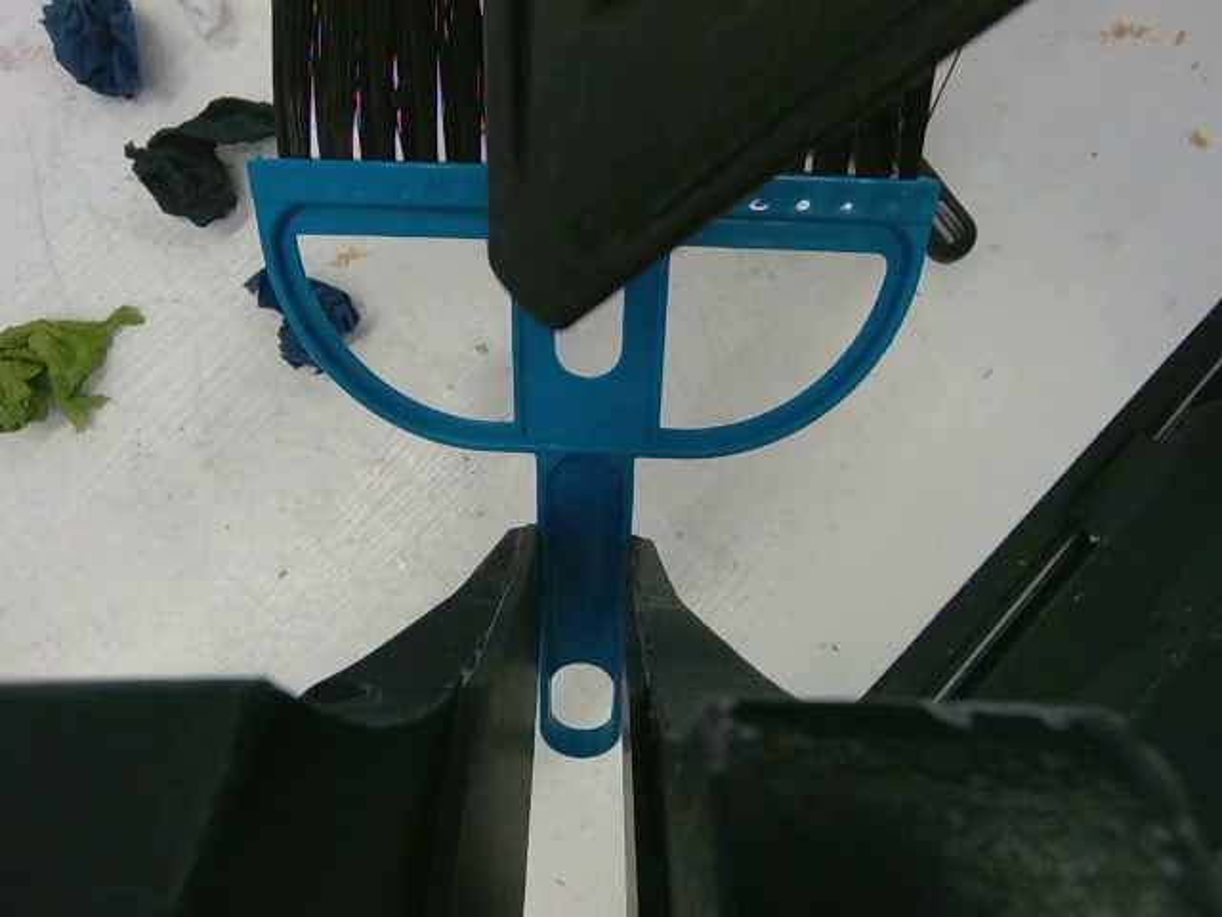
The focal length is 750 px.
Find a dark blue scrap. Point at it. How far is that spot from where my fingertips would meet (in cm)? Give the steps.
Where the fingertips would meet: at (581, 553), depth ~ 14.9 cm
Dark blue scrap: at (90, 33), depth ~ 28.5 cm
Forward = object depth - fingertip depth = 28.5 - 14.9 = 13.6 cm
Right of the fingertips ~ -19.3 cm
Down from the fingertips ~ -18.3 cm
Distance = sqrt(forward**2 + right**2 + down**2) = sqrt(13.6**2 + (-19.3)**2 + (-18.3)**2) = 29.9 cm
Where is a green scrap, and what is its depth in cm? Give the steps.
Position in the image: (48, 358)
Edges: (69, 322), (73, 425)
Span in the image = sqrt((73 - 69)**2 + (425 - 322)**2) = 103 px
Physical span ~ 4.0 cm
Depth = focal length * physical span / span in the image = 750 * 4.0 / 103 = 29.1 cm
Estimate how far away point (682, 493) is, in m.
0.320
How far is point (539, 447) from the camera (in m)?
0.135
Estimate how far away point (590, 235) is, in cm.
8.1
